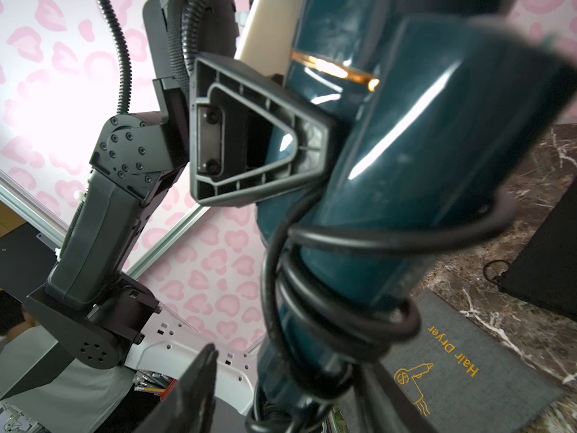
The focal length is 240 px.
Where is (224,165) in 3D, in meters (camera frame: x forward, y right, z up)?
(0.118, -0.032, 0.023)

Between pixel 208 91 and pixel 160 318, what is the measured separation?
0.30 m

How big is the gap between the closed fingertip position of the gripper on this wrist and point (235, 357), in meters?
0.28

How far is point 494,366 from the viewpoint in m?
0.33

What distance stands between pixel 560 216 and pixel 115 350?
64.9 cm

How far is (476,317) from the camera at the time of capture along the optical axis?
1.265ft

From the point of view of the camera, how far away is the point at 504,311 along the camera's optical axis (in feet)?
1.20

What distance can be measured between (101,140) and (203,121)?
163mm

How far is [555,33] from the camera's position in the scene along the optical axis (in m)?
0.48

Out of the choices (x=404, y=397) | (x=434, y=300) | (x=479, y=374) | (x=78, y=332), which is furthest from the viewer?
(x=434, y=300)

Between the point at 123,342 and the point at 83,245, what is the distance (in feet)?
0.38

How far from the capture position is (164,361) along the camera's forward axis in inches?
11.53

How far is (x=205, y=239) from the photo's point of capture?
64.2cm

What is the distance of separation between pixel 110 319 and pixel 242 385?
179 mm

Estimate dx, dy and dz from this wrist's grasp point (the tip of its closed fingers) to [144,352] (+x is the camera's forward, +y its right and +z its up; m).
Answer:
(0.190, -0.171, -0.101)

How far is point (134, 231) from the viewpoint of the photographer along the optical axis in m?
0.26

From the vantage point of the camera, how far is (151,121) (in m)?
0.21

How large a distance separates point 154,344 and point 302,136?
0.32 meters

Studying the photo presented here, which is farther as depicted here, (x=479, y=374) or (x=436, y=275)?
(x=436, y=275)

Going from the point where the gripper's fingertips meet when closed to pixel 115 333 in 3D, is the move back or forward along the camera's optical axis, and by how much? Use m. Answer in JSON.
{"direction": "forward", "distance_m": 0.179}

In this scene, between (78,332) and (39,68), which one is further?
(39,68)

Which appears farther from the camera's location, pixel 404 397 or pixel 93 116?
pixel 93 116

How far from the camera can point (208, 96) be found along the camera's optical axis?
0.11 m

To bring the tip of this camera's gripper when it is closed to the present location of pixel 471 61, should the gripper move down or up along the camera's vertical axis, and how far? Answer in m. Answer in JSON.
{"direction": "up", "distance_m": 0.075}

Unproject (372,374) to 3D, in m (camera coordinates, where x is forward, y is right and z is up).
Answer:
(0.076, 0.026, -0.046)

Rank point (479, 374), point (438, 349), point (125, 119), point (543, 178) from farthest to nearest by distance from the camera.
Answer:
1. point (543, 178)
2. point (438, 349)
3. point (479, 374)
4. point (125, 119)

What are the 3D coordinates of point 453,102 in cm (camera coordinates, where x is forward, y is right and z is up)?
(4.3, 2.9, 1.9)
